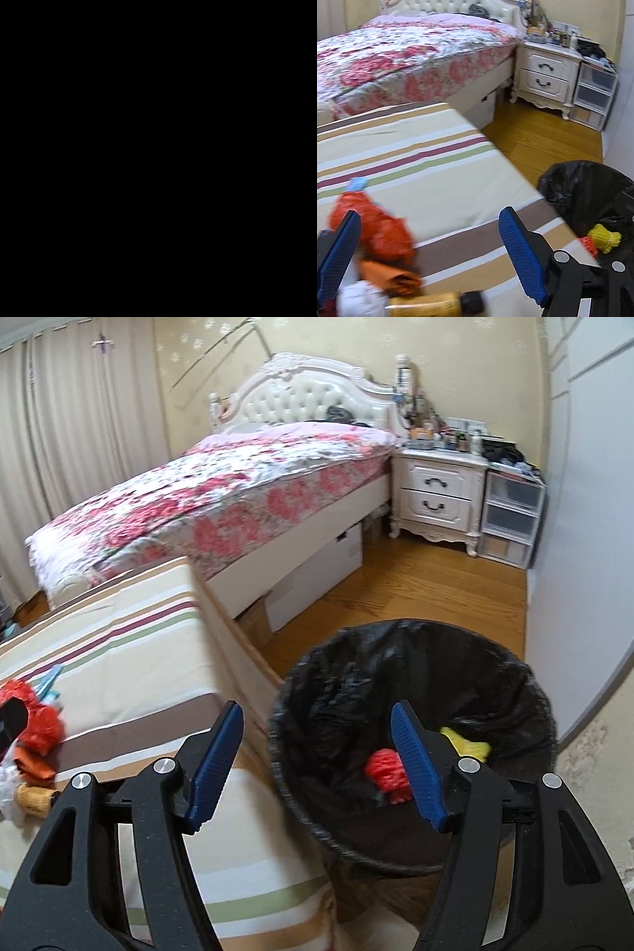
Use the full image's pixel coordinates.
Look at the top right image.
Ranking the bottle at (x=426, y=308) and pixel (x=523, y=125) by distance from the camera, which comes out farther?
pixel (x=523, y=125)
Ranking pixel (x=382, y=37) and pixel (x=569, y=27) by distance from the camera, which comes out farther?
pixel (x=569, y=27)
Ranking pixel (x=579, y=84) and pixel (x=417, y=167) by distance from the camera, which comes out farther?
pixel (x=579, y=84)
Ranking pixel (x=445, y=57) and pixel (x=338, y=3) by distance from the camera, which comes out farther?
pixel (x=338, y=3)
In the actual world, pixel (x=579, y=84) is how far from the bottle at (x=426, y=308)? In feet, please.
5.9 ft
